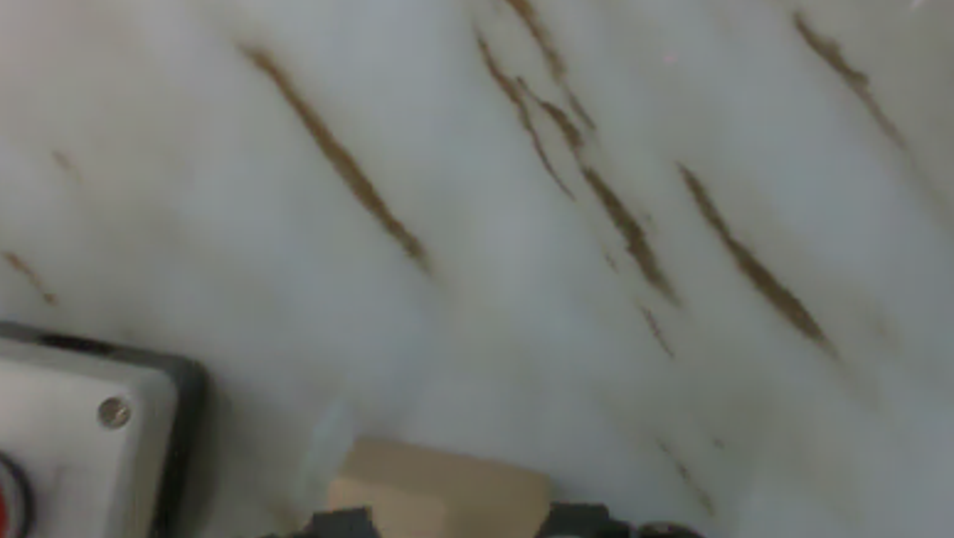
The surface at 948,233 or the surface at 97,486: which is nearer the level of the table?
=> surface at 948,233
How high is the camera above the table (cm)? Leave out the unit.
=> 34.3
